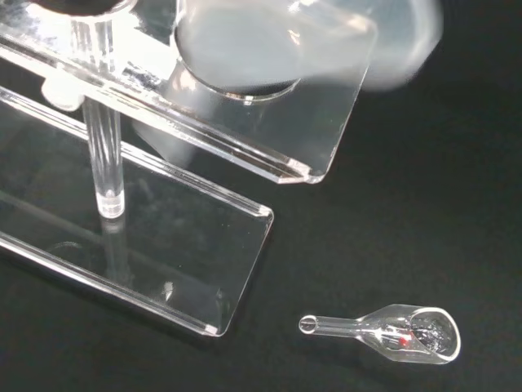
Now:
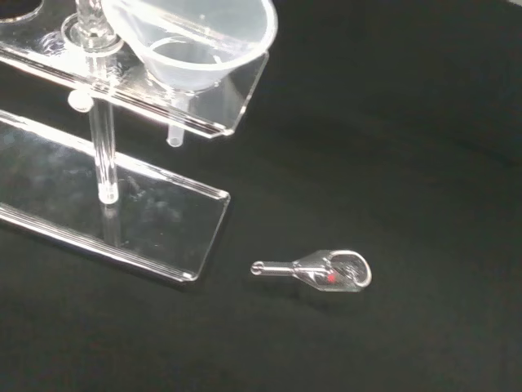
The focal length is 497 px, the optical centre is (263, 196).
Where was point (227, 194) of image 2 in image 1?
[269, 212]
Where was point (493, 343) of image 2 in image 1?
out of view
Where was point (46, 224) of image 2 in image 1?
[25, 242]
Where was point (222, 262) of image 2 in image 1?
[259, 310]
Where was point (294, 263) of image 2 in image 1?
[359, 320]
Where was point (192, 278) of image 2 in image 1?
[219, 333]
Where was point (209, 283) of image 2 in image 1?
[239, 337]
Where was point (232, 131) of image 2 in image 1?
[320, 178]
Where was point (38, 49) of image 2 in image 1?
out of view
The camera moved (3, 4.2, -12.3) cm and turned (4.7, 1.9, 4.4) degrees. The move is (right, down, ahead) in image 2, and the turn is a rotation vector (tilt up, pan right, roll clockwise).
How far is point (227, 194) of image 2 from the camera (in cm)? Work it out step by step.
In image 1: (269, 212)
Lens distortion: small
Without the rotation = (269, 212) rotated by (-4.7, -1.9, -4.4) degrees = (255, 253)
Parallax in y = 253 - 194 = 59 px
Pixels from centre = 253 - 196 = 57 px
Depth = (focal length · move down - pixels from centre · move ahead) / parallax = (497 · 4.2 - 57 · (-12.3)) / 59 = (2087.4 - (-701.1)) / 59 = 2788.5 / 59 = 47.3 cm
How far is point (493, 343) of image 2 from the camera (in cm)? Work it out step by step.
In image 1: out of view, so can't triangulate
Depth ≈ 45.3 cm
